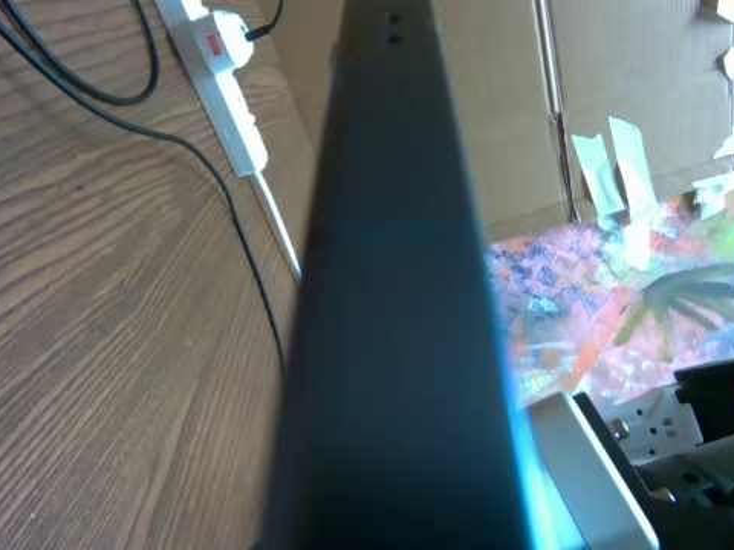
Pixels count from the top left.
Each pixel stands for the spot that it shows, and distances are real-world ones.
Measured point to point, pixel (569,257) and pixel (644,208) are 17 centimeters apart.
Along the camera's viewing axis, pixel (569,257) is 103 centimeters out.
Pixel (57,492) lies at roughly 7 centimeters from the camera.
The estimated distance from pixel (517,213) to pixel (624,260) is 27 centimeters.
The distance separating pixel (199,113) and pixel (57,492) is roughly 45 centimeters.
